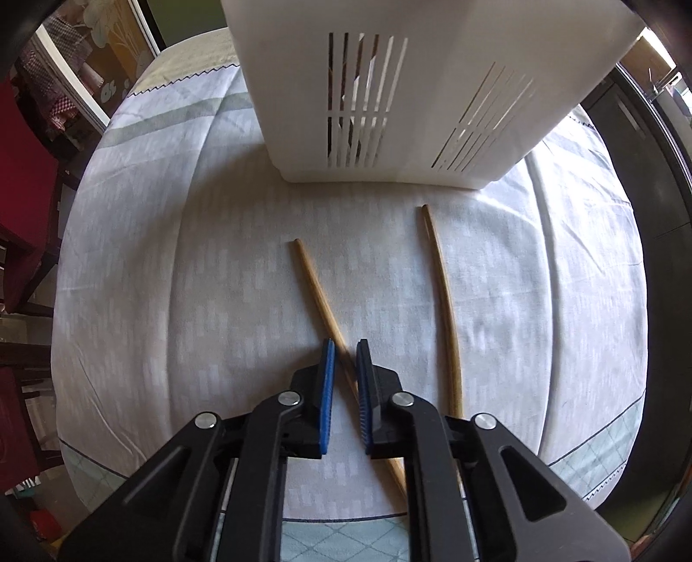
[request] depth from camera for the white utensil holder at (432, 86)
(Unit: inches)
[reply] 2.8 inches
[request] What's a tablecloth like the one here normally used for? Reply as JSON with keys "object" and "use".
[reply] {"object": "tablecloth", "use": "covering and protecting a table"}
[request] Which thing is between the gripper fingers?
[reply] the left wooden stick
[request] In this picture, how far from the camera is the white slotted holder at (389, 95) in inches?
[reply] 3.0 inches
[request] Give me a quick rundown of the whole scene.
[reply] A black gripper with blue-lined fingers is over a table covered in a pale cloth, with two thin wooden sticks lying on it. A white plastic container with slots in its sides stands at the far side. Dark red chairs are partly visible at the left.
